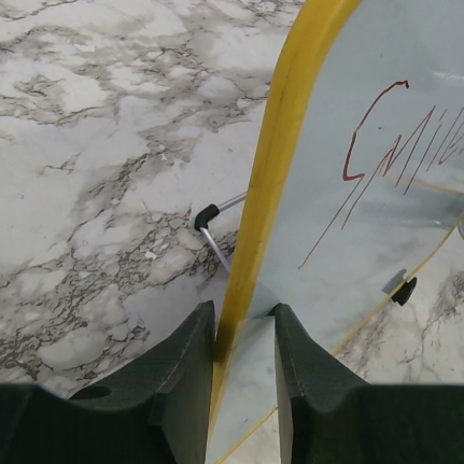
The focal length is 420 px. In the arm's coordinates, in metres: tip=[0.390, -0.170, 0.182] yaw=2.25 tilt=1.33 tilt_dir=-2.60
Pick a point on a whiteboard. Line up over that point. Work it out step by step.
Whiteboard: at (419, 107)
Where the gripper would land: (245, 313)
Offset right in the picture ≈ 0.020 m
Offset up in the picture ≈ 0.047 m
Picture right, in the arm's axes = (cos(yaw), sin(yaw)) = (cos(2.25), sin(2.25)) = (-0.628, 0.778)
Picture up, in the arm's axes = (-sin(yaw), cos(yaw)) = (-0.778, -0.628)
Move = offset right * picture right + offset up * picture up = 0.020 * (-0.628, 0.778) + 0.047 * (-0.778, -0.628) = (-0.049, -0.014) m
Target = tip + move = (0.390, -0.170) + (-0.049, -0.014) = (0.341, -0.184) m
Distance to move = sqrt((-0.049)^2 + (-0.014)^2) = 0.051 m
Already lined up (within 0.02 m)? 0.051 >= 0.02, so no
